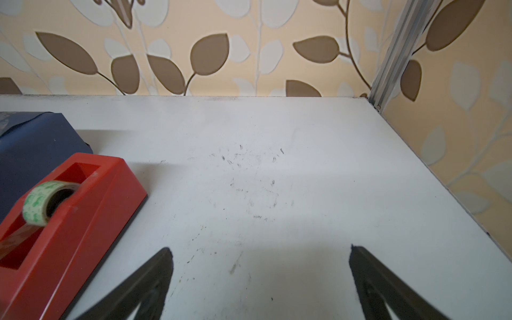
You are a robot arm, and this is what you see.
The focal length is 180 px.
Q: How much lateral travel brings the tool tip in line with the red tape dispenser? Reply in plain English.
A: About 162 millimetres to the left, I think.
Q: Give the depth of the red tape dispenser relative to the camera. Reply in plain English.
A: It's roughly 147 millimetres from the lens.
